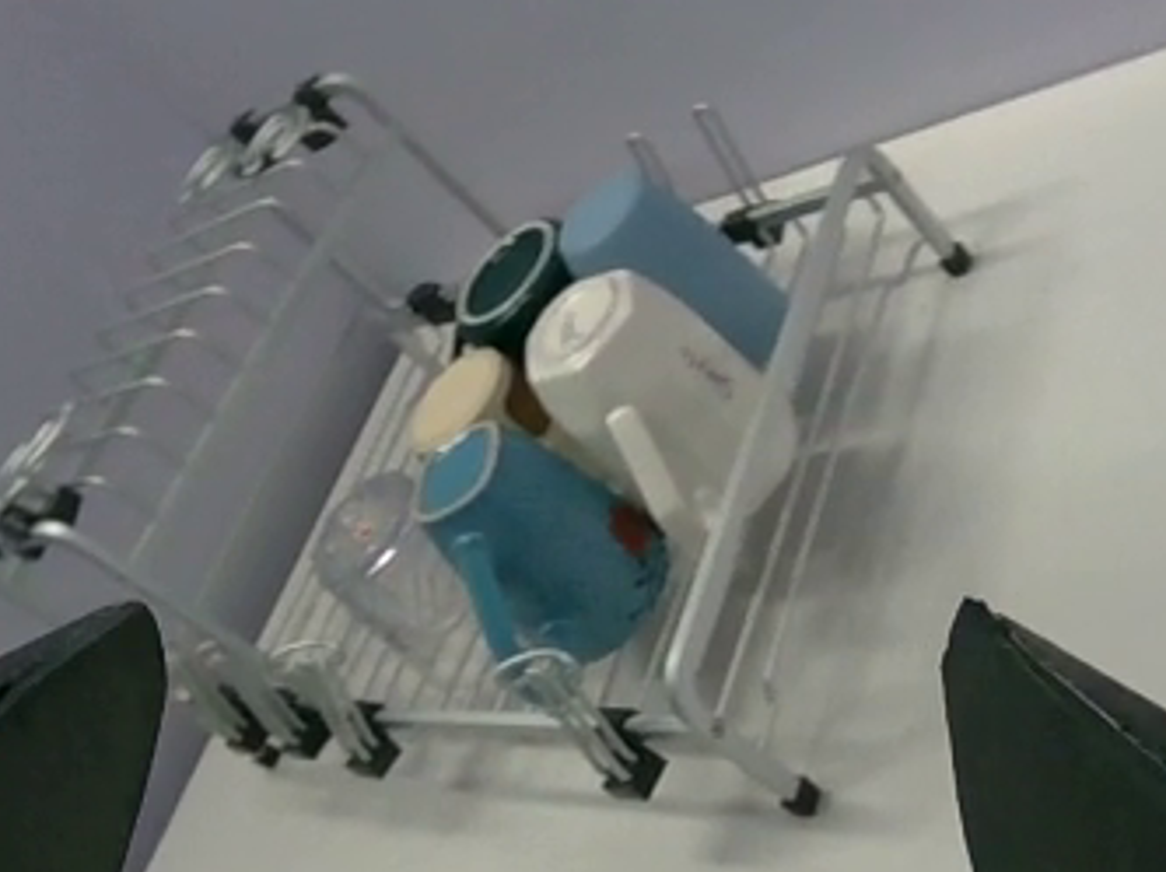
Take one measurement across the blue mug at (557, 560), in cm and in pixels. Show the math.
Real span ≈ 11.7 cm
Edges: (483, 426), (609, 652)
Apparent span = sqrt((609 - 483)^2 + (652 - 426)^2) = 259 px
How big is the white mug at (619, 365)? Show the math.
Real span ≈ 10.8 cm
Edges: (552, 301), (730, 469)
Apparent span = sqrt((730 - 552)^2 + (469 - 301)^2) = 245 px
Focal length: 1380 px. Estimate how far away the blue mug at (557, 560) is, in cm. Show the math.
Depth = focal length * real span / apparent span = 1380 * 11.7 / 259 = 62.3 cm
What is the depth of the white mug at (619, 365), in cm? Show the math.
Depth = focal length * real span / apparent span = 1380 * 10.8 / 245 = 60.8 cm
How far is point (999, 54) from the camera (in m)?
0.74
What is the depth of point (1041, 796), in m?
0.12
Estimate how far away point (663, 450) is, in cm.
58.4
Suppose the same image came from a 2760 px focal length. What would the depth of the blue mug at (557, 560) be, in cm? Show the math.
Depth = focal length * real span / apparent span = 2760 * 11.7 / 259 = 124.7 cm
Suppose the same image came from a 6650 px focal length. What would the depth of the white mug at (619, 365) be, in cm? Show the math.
Depth = focal length * real span / apparent span = 6650 * 10.8 / 245 = 293.1 cm
